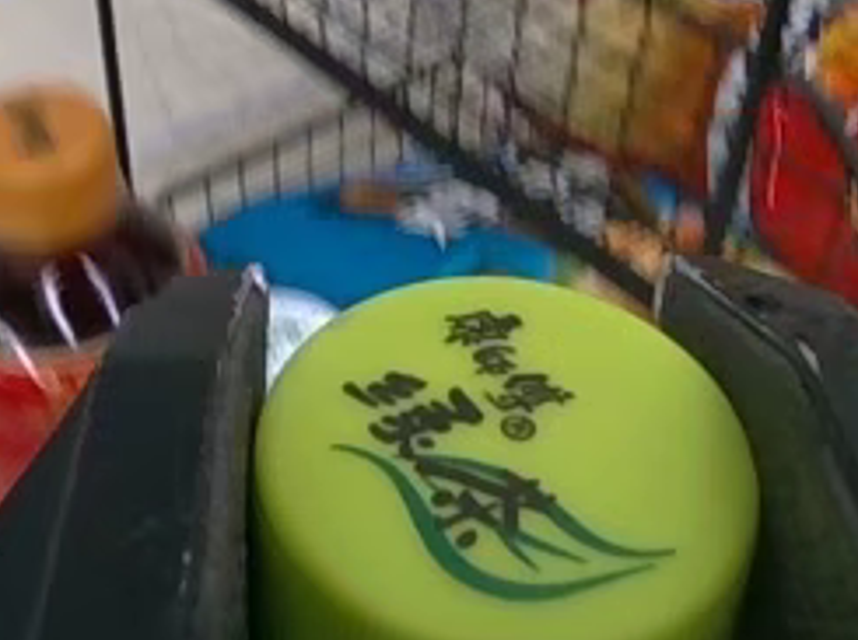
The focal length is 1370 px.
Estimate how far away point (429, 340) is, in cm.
8.6
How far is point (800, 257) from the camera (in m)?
0.34
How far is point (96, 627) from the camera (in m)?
0.06
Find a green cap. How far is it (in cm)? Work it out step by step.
Location: (506, 494)
Edge pixels: (257, 563), (747, 563)
Size in pixels = 747 − 257 = 490 px
Actual size ≈ 2.7 cm
Distance = focal length × actual size / size in pixels = 1370 × 2.7 / 490 = 7.5 cm
